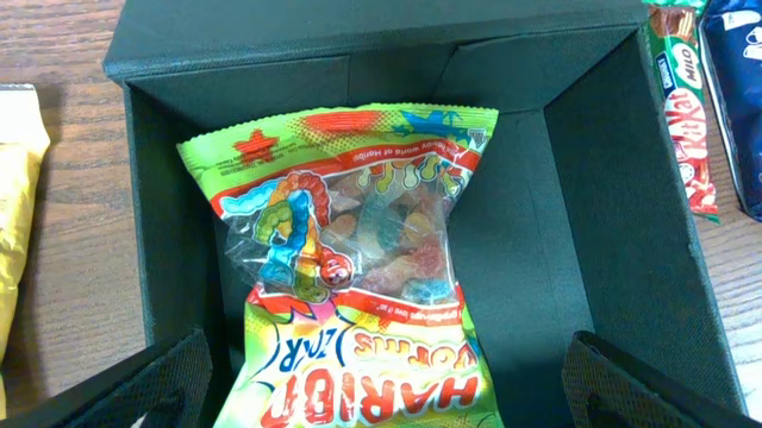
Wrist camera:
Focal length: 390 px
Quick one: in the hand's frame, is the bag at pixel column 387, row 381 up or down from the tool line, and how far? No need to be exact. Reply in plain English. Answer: The gripper's vertical error to the bag at pixel column 387, row 381, expressed in its own frame, is 6 cm down.
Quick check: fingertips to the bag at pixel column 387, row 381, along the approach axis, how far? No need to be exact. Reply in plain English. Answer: Ignoring sideways offset, the bag at pixel column 387, row 381 is ahead of the fingertips along the approach axis by 4 cm.
